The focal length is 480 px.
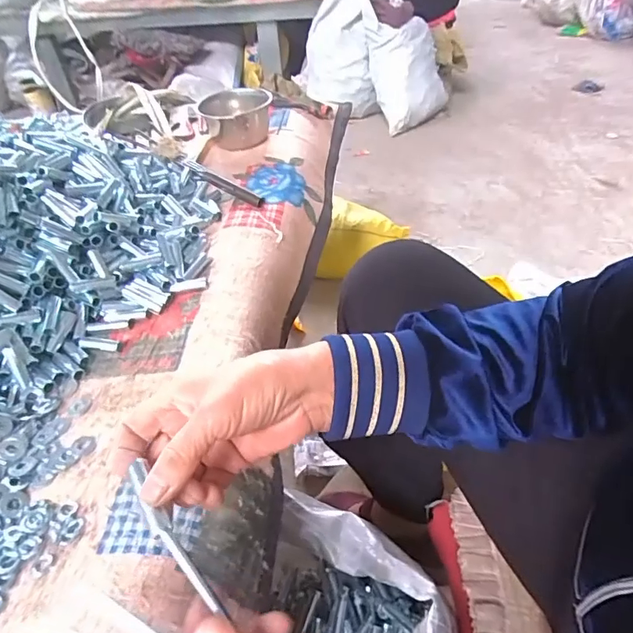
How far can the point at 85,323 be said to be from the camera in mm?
484

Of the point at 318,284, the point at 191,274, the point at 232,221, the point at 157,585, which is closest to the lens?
the point at 157,585

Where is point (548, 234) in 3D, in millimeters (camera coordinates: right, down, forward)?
(732, -261, 1522)

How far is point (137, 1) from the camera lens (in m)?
2.244

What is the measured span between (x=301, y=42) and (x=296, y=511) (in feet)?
8.341

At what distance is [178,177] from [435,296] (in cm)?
39.1

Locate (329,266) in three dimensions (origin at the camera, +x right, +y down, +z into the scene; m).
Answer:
(0.036, -0.138, 1.342)

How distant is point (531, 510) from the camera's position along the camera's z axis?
0.422 metres

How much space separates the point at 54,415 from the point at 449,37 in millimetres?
2600

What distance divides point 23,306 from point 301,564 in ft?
1.449

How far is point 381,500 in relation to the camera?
0.654m

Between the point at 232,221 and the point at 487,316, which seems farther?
the point at 232,221

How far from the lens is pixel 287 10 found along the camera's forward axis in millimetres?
2198

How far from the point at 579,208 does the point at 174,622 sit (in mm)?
1724

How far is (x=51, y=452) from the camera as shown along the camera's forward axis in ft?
1.241

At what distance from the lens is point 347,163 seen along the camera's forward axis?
1946 millimetres

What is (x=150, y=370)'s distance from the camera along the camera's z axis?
433mm

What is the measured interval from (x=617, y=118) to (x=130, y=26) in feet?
7.510

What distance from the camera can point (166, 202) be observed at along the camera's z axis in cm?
62.6

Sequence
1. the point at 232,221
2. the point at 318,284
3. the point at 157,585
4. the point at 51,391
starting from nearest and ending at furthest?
the point at 157,585 → the point at 51,391 → the point at 232,221 → the point at 318,284

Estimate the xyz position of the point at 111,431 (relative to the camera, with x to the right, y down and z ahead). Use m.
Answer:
(-0.165, 0.092, 0.386)

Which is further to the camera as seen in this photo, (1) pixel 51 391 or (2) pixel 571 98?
(2) pixel 571 98

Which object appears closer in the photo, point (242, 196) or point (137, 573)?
point (137, 573)
